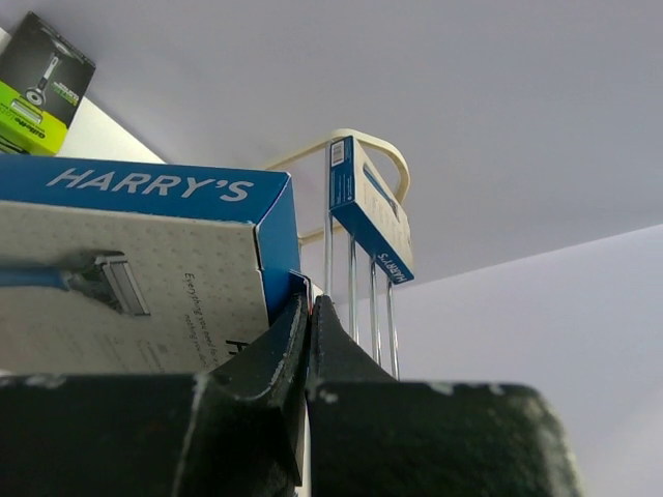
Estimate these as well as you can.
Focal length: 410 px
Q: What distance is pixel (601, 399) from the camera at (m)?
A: About 0.809 m
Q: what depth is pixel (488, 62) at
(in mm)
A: About 587 mm
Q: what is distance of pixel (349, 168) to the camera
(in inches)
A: About 18.8 in
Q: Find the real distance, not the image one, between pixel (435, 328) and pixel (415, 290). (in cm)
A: About 12.9 cm
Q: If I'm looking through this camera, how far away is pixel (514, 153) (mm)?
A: About 732 mm
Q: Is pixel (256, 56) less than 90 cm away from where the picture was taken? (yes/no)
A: Yes
